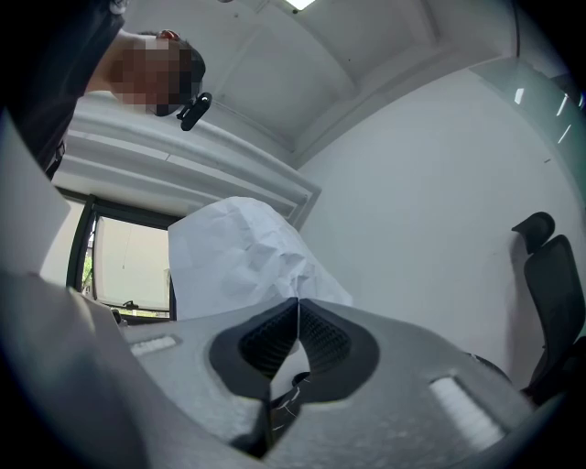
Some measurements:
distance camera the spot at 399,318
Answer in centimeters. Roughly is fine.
About 64 cm.
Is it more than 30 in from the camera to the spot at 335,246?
Yes
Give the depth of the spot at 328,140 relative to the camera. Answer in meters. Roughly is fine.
Roughly 1.30 m.
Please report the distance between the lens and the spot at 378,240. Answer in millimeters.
That's 837 mm.
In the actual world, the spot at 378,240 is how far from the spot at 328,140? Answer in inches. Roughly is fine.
Best guess: 45 in.
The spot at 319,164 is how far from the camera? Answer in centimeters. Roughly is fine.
Somewhere near 134 cm.
